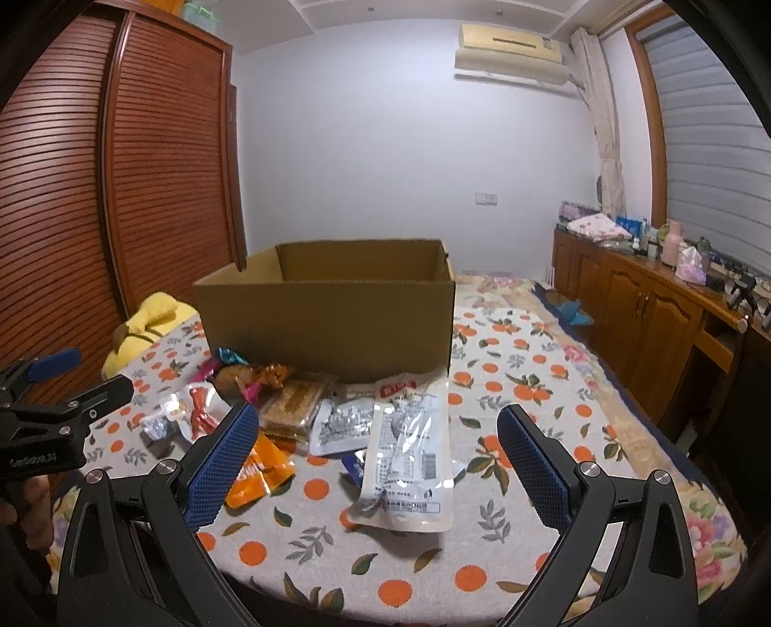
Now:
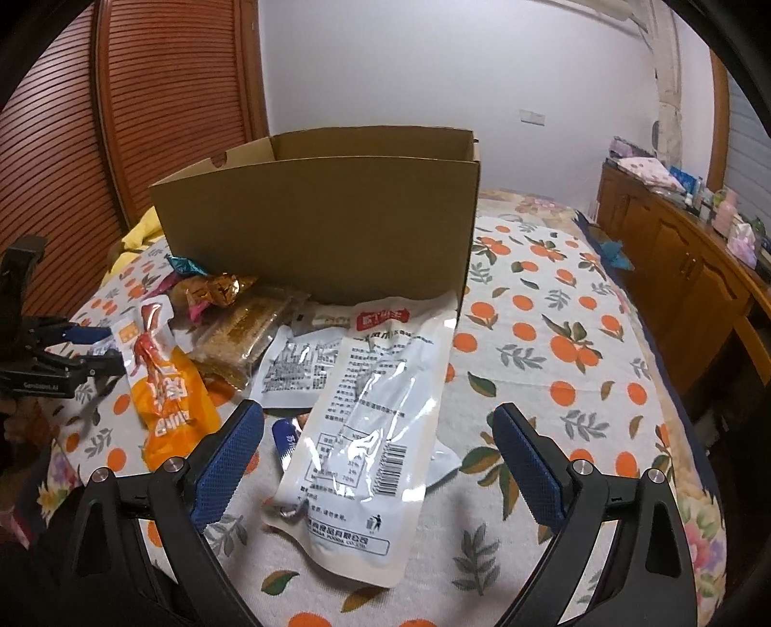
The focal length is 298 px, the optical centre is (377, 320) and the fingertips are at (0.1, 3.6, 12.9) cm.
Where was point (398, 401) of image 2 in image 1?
[424, 430]
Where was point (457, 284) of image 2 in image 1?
[445, 361]
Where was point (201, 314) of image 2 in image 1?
[257, 394]
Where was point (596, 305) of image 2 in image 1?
[546, 359]
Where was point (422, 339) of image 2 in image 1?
[430, 395]
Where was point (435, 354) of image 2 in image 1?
[440, 403]
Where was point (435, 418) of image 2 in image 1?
[447, 441]
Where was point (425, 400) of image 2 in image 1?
[439, 430]
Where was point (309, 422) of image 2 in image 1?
[368, 452]
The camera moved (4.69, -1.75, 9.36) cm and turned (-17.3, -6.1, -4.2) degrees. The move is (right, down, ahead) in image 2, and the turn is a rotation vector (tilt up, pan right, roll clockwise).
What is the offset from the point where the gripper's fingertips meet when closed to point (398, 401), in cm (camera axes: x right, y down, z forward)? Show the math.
In image 1: (424, 430)
Lens distortion: too large to triangulate
Estimated depth ~ 13.9 cm
Right of the camera = (x - centre x) * depth / focal length = (398 - 377) * 13.9 / 298 = 1.0 cm
Down from the camera = (y - centre y) * depth / focal length = (401 - 320) * 13.9 / 298 = 3.8 cm
From the fingertips = (right, down, depth) - fingertips = (1.0, 3.8, 13.9) - (0.1, 3.6, 12.9) = (0.9, 0.2, 1.0) cm
Would the fingertips close on that exact spot? maybe
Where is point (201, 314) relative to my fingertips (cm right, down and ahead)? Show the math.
In image 1: (257, 394)
Lens distortion: too large to triangulate
Estimated depth ~ 21.1 cm
Right of the camera ~ -14.3 cm
Down from the camera ~ -0.4 cm
From the fingertips = (right, down, depth) - fingertips = (-14.3, -0.4, 21.1) - (0.1, 3.6, 12.9) = (-14.4, -4.0, 8.2) cm
Would the fingertips close on that exact spot? no
